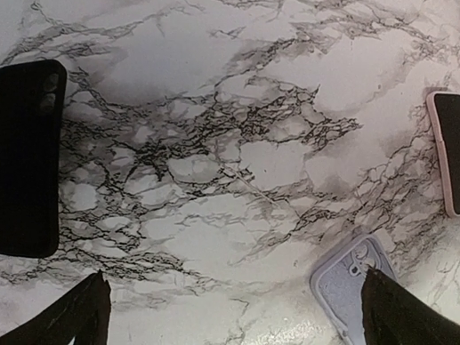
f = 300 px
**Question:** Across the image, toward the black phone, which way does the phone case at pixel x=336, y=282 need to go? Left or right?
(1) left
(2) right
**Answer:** 1

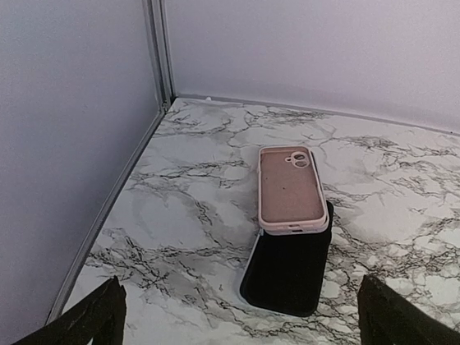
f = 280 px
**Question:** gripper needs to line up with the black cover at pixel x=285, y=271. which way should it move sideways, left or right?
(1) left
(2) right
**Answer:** 2

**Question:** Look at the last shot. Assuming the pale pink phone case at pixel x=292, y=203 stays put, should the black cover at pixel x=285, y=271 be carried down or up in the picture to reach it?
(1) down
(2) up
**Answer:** 2

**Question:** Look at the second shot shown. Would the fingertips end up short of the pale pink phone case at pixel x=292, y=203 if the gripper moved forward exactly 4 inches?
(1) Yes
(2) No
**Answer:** 1

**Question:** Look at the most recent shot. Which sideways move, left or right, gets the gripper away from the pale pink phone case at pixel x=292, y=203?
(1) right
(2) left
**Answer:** 2

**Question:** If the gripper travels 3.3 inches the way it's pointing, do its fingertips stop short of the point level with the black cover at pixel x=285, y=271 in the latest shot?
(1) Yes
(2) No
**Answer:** 1

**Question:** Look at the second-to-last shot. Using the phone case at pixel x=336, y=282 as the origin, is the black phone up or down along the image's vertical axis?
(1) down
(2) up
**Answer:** 2

